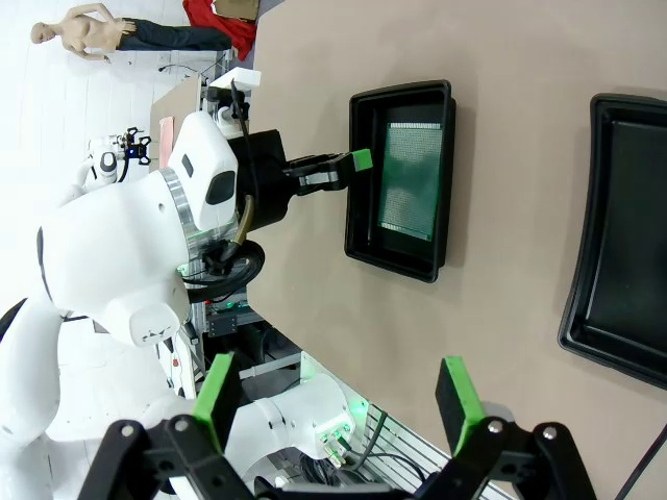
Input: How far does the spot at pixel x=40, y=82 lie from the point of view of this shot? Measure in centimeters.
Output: 199 cm
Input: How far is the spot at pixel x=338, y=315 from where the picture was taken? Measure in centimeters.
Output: 52 cm
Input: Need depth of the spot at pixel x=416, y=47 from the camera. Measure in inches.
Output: 14 in
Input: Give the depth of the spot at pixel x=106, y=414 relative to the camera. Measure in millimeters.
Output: 2542 mm
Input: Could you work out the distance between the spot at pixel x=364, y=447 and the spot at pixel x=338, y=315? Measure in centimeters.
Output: 36 cm
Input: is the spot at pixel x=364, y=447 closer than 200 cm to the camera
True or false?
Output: True
